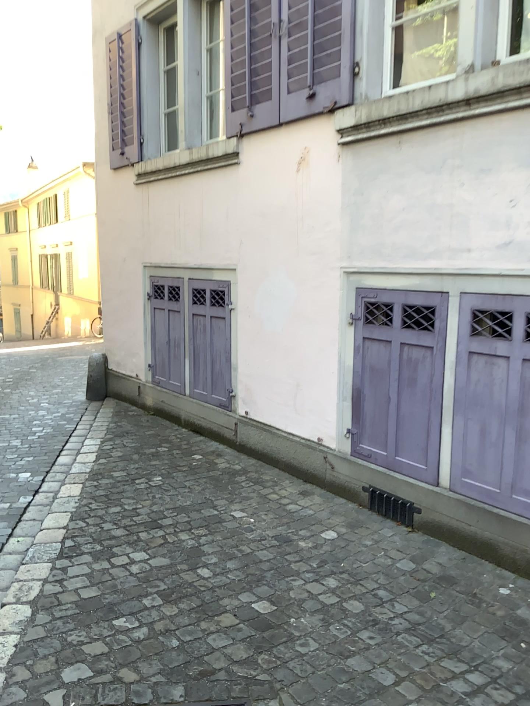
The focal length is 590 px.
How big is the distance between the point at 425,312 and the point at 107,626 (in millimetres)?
2348

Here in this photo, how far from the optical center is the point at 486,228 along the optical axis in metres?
3.07

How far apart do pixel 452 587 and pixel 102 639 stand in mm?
1700

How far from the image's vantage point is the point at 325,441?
4203 mm

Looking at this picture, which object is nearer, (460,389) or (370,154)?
(460,389)

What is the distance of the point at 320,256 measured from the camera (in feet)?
13.3

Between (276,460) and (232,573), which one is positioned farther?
(276,460)

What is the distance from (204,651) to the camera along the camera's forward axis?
2287 millimetres

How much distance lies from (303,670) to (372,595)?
2.31 ft

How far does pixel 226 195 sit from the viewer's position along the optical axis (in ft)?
16.1

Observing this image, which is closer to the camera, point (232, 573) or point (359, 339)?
point (232, 573)

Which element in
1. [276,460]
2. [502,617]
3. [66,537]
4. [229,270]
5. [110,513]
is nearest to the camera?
[502,617]

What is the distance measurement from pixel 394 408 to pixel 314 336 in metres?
0.81

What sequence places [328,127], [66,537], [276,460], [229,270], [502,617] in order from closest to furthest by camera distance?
[502,617] < [66,537] < [328,127] < [276,460] < [229,270]

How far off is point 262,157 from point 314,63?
0.81 m

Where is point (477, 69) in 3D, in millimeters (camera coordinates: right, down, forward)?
(1111, -1484, 3082)

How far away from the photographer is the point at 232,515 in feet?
12.0

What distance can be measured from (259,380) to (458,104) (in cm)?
250

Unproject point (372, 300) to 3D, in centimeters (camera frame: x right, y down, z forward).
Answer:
(69, -32, 377)

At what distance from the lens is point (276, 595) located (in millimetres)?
2744

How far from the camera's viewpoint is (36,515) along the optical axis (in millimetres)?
3502

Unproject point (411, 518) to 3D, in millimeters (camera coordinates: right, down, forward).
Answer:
(891, 1030, 3600)

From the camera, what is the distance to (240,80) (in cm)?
457
